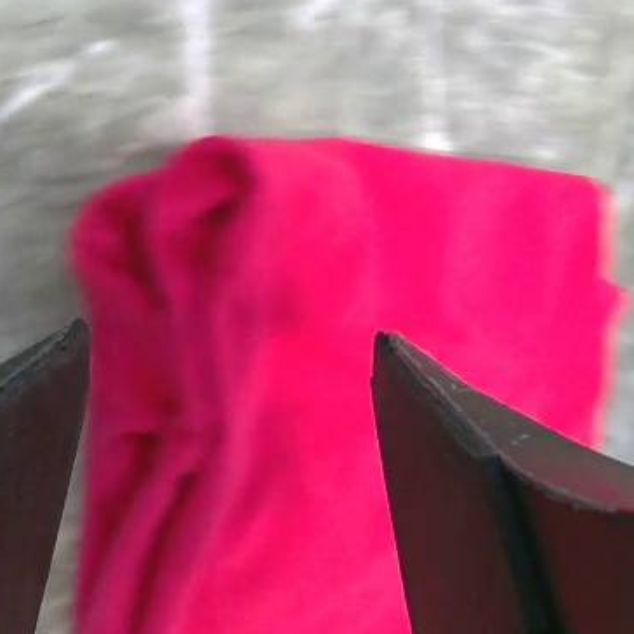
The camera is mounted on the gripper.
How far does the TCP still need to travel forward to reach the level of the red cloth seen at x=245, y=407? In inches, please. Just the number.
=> 0.6
